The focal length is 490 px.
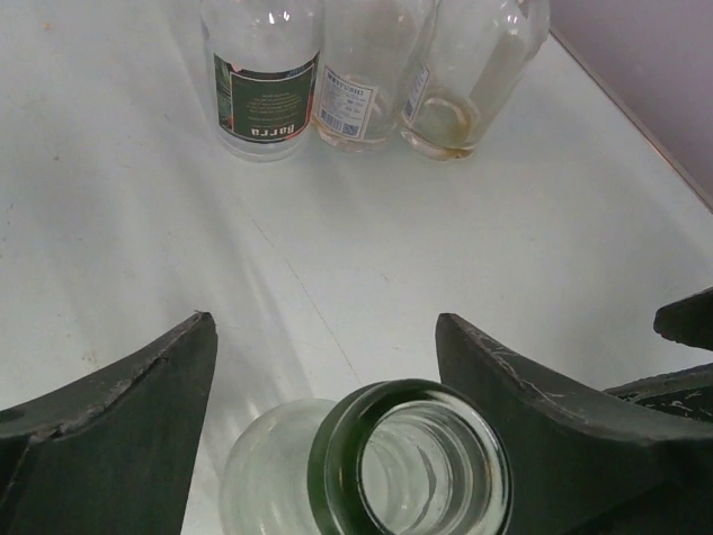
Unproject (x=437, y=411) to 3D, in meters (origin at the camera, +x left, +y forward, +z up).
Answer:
(-0.014, 0.086, -0.025)

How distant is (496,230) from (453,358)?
35.3 cm

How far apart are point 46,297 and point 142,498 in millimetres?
331

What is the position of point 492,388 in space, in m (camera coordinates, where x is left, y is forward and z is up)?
(-0.028, 0.101, -0.025)

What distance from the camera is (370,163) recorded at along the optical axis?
1.552 ft

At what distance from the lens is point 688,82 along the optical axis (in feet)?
1.90

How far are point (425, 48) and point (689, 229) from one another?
337 mm

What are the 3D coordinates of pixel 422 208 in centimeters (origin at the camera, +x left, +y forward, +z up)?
(-6.2, 46.1, 5.5)

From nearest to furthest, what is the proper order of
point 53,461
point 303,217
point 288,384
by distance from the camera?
1. point 53,461
2. point 288,384
3. point 303,217

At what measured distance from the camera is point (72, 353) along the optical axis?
1.131 feet

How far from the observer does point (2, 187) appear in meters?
0.39

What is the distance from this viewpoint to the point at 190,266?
39.2 cm

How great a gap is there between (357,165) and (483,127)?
0.401 ft

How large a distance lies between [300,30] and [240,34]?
43mm

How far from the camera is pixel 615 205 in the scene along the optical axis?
50.7 centimetres

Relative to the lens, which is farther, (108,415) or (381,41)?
(381,41)

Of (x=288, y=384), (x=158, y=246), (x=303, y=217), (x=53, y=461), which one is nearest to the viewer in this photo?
(x=53, y=461)

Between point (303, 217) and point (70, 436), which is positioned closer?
point (70, 436)

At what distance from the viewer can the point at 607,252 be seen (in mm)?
478

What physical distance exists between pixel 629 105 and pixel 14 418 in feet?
2.44

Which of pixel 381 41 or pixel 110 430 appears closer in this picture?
pixel 110 430

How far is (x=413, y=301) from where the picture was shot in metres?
0.42

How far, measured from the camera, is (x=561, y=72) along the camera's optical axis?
585 millimetres
